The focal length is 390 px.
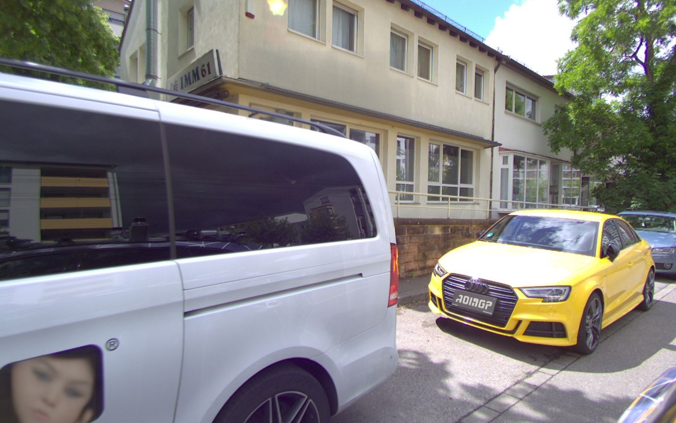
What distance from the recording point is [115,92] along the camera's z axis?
4.88 feet

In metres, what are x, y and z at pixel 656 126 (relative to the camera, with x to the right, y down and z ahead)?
(13.03, -3.37, 15.58)

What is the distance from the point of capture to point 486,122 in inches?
572

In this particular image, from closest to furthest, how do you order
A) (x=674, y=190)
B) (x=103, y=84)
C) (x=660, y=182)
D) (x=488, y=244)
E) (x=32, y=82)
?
(x=32, y=82) → (x=103, y=84) → (x=488, y=244) → (x=660, y=182) → (x=674, y=190)

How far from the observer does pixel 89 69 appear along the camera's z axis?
146 cm

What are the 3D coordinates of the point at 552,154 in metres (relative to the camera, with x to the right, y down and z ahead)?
(10.77, -2.77, 19.24)

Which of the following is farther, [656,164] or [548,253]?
[656,164]

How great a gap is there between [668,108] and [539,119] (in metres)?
4.77

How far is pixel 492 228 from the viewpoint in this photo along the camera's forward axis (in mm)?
5519

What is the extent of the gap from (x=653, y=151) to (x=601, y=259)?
1501 cm

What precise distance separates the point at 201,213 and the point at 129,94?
1.72ft

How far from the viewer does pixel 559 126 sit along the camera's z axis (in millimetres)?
17107

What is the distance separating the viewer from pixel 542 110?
1840 centimetres

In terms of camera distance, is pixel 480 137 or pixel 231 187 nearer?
pixel 231 187

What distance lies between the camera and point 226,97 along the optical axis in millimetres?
1781

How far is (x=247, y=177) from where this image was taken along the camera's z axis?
1963 mm

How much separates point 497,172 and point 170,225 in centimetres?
1579

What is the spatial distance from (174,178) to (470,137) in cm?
1291

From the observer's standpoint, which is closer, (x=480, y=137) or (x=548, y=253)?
(x=548, y=253)

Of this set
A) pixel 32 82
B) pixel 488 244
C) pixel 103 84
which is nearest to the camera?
pixel 32 82

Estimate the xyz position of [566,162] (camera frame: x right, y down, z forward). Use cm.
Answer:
(1153, -240, 1925)

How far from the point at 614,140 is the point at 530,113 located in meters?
4.35

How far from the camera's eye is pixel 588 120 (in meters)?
16.1
